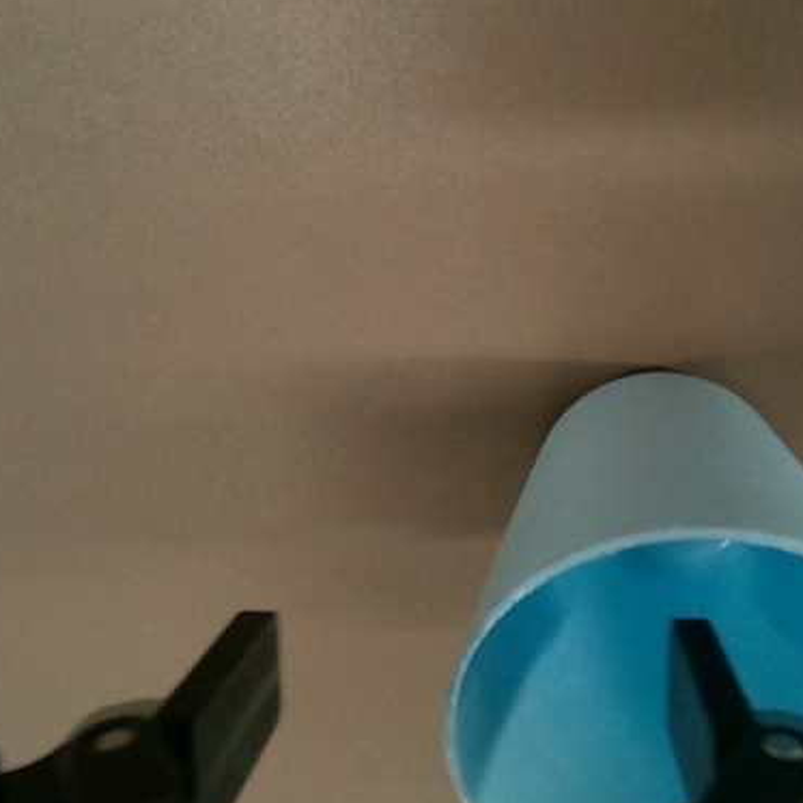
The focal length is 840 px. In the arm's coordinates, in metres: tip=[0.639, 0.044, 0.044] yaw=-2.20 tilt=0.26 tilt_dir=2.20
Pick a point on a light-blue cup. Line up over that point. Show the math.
Light-blue cup: pixel (670, 506)
Going straight down, the gripper lands at: (499, 537)
Offset right in the image ≈ 0.033 m
Offset up in the image ≈ 0.053 m
Image right, in the arm's axes = (cos(yaw), sin(yaw)) = (cos(-2.20), sin(-2.20)) = (-0.589, -0.808)
Image up, in the arm's axes = (-sin(yaw), cos(yaw)) = (0.808, -0.589)
Move = offset right × image right + offset up × image up = 0.033 × (-0.589, -0.808) + 0.053 × (0.808, -0.589) = (0.023, -0.058) m
Goal = tip + move = (0.639, 0.044) + (0.023, -0.058) = (0.662, -0.014) m
Distance to move = √(0.023² + (-0.058)²) = 0.062 m
Lined up before the move (within 0.02 m)? 0.062 ≥ 0.02, so no
